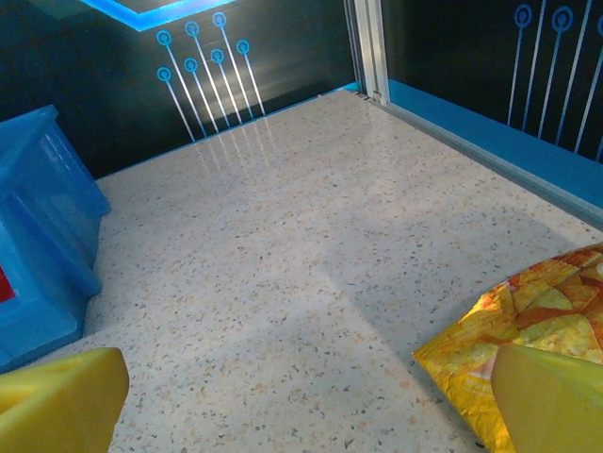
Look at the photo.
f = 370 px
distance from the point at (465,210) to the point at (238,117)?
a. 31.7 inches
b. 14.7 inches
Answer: b. 14.7 inches
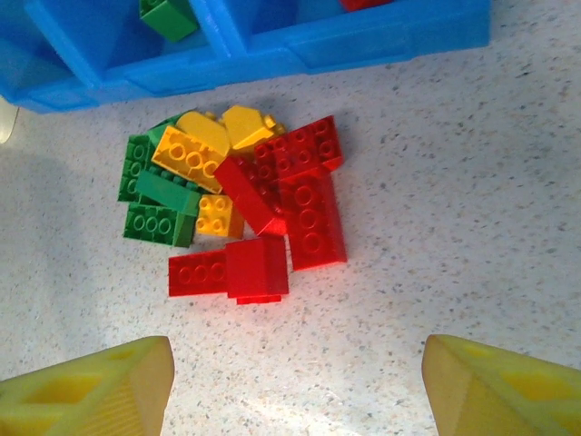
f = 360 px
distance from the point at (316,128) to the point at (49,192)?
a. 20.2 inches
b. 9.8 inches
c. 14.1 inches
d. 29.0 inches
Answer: c. 14.1 inches
